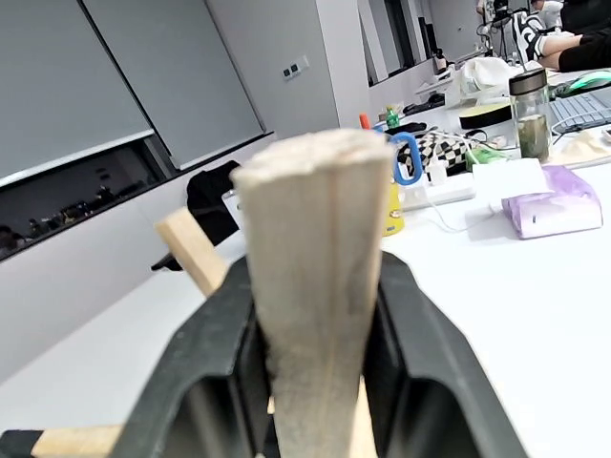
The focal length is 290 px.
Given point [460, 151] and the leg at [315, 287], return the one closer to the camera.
The leg at [315, 287]
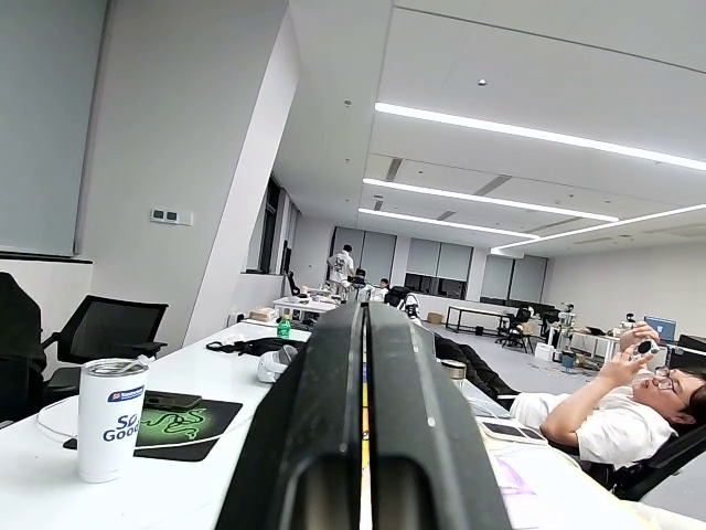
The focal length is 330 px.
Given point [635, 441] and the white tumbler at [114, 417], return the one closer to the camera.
The white tumbler at [114, 417]
